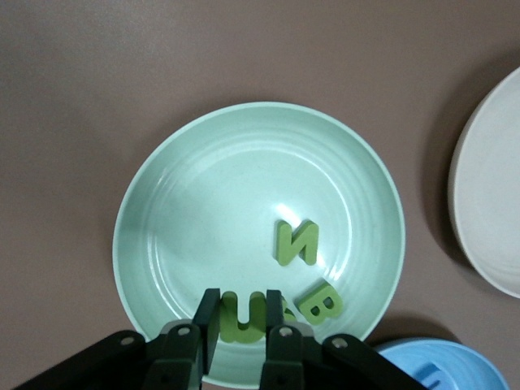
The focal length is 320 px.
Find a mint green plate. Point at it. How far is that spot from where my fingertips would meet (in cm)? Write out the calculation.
Where the fingertips would meet: at (242, 317), depth ≈ 16.4 cm
Mint green plate: at (162, 195), depth ≈ 20.7 cm
Forward = object depth - fingertip depth = 20.7 - 16.4 = 4.3 cm
Right of the fingertips ≈ -5.6 cm
Down from the fingertips ≈ -6.4 cm
Total distance = √(forward² + right² + down²) = √(4.3² + (-5.6)² + (-6.4)²) = 9.5 cm
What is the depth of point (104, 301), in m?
0.22
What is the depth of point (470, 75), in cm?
24.6
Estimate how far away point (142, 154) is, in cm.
21.4
